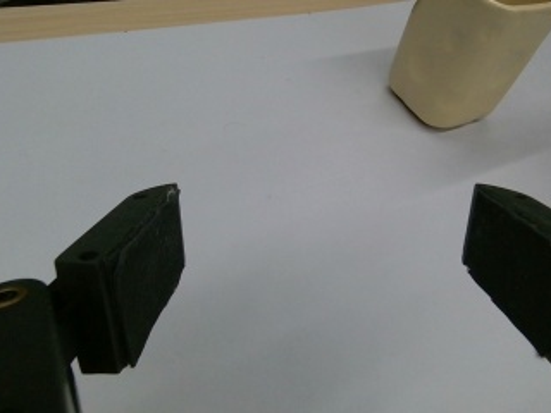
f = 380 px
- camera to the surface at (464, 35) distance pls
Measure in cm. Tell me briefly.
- Measured from the camera, the surface at (464, 35) is 25.7 cm away.
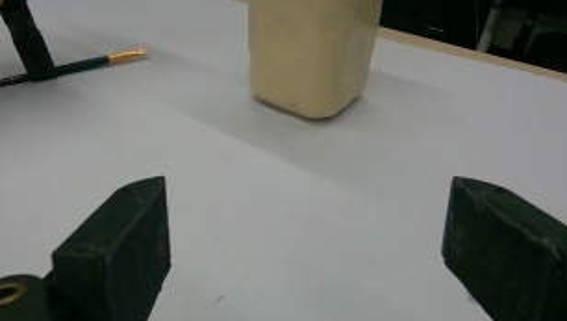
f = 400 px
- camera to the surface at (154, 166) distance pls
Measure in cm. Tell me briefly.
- Measured from the camera, the surface at (154, 166) is 26.9 cm away.
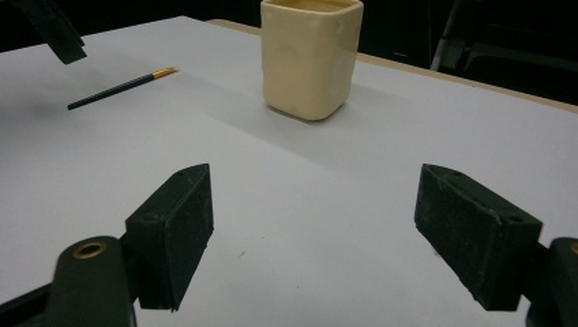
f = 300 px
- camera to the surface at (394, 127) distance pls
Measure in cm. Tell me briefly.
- Measured from the camera, the surface at (394, 127) is 32.1 cm away.
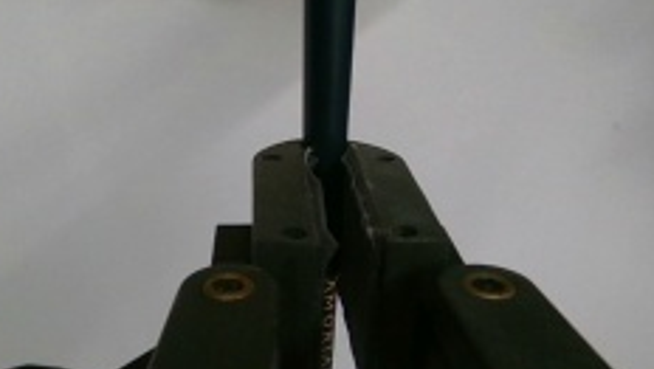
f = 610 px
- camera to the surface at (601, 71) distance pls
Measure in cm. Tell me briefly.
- Measured from the camera, the surface at (601, 71) is 30.5 cm away.
